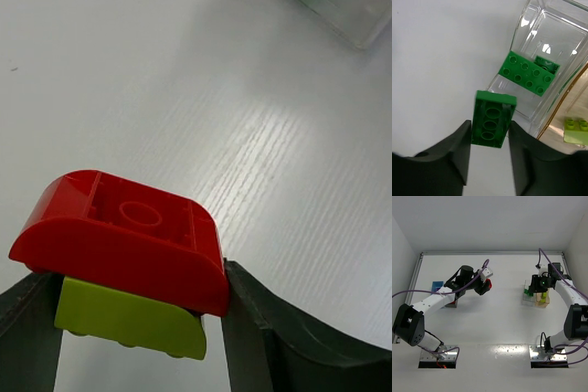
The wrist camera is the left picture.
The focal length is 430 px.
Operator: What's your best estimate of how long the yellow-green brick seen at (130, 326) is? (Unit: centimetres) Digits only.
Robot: 4.6
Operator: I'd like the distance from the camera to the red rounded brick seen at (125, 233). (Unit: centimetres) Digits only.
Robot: 11.5
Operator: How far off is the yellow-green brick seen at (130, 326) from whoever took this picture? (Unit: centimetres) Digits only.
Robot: 13.0
